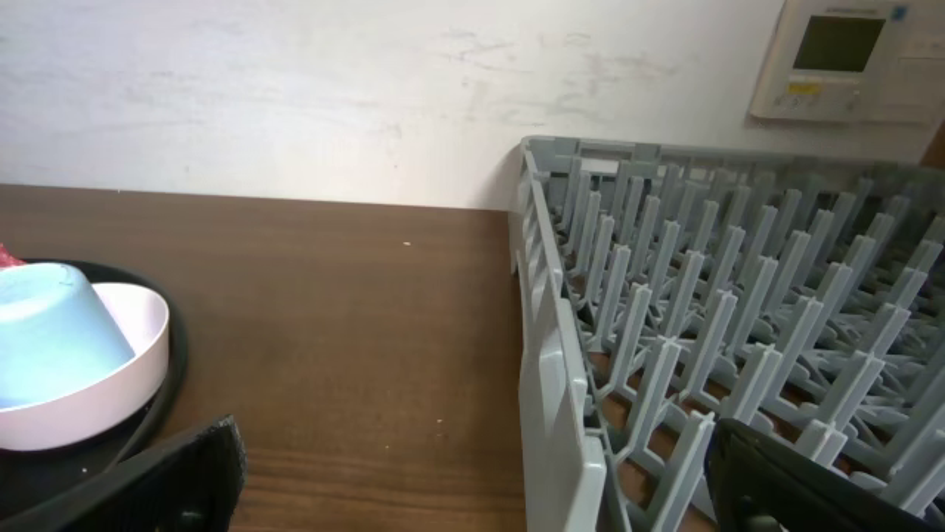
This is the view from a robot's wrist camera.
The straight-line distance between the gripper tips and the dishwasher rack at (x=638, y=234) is 44.8 cm.
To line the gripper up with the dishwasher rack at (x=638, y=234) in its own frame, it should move 17.5 cm to the right and 10.8 cm down.
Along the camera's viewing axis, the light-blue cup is 26.5 cm out.
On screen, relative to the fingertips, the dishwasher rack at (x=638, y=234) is higher.
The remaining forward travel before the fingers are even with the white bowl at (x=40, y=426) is 12.5 cm.
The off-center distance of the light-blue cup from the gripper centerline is 22.6 cm to the left.
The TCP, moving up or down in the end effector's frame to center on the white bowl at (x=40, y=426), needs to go 11.6 cm down.
